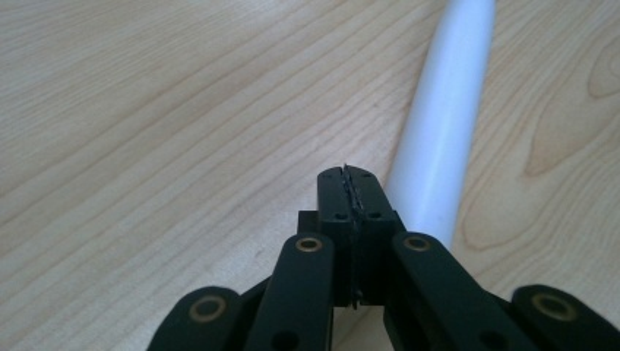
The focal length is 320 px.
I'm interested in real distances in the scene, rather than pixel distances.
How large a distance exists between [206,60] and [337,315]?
122mm

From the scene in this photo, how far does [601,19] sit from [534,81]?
0.060 metres

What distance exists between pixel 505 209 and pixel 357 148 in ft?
0.205

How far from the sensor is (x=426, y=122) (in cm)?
12.5

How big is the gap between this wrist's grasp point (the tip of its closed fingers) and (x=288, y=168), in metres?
0.025

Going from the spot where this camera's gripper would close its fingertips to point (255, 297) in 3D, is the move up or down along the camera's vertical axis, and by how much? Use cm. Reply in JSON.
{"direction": "down", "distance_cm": 2.3}

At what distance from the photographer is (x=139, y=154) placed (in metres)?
0.128

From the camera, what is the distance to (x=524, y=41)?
0.156m

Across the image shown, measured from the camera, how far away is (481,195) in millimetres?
125

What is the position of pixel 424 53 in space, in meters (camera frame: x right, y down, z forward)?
(0.055, -0.059, 0.152)

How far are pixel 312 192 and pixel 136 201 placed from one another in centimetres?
6.7

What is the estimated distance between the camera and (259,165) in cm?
12.8

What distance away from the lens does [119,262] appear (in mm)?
112

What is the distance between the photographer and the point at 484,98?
14.3cm

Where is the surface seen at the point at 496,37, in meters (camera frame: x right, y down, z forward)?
(0.093, -0.069, 0.157)

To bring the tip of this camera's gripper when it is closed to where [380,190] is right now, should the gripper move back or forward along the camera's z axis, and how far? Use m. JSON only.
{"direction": "back", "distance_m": 0.023}

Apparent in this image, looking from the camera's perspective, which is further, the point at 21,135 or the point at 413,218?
the point at 21,135

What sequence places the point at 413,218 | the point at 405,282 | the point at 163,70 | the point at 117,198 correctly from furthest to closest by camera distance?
the point at 163,70
the point at 117,198
the point at 413,218
the point at 405,282

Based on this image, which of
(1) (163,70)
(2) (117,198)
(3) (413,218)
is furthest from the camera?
(1) (163,70)

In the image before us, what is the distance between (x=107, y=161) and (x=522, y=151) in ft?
0.563

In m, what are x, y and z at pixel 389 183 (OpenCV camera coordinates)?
(0.028, 0.003, 0.112)

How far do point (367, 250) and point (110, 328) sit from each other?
0.091 metres

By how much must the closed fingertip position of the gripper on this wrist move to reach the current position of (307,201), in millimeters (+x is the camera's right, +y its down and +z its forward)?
(-11, 8, 11)

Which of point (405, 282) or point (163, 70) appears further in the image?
point (163, 70)

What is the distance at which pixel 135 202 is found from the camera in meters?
0.121

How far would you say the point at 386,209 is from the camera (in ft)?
0.266

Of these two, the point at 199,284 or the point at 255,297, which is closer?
the point at 255,297
